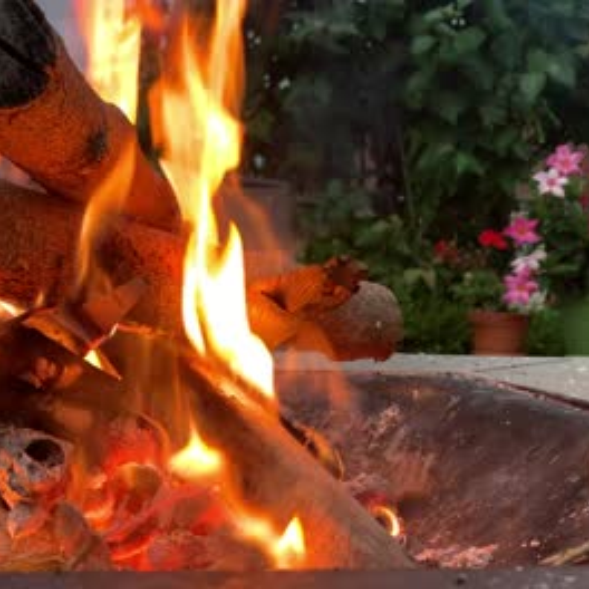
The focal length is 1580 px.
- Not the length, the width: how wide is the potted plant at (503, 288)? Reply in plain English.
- The width of the potted plant at (503, 288) is 0.22 m.
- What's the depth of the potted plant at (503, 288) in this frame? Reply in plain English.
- The camera sees the potted plant at (503, 288) at a depth of 4.08 m.
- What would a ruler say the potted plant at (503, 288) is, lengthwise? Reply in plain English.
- The span of the potted plant at (503, 288) along its longest direction is 0.36 m.
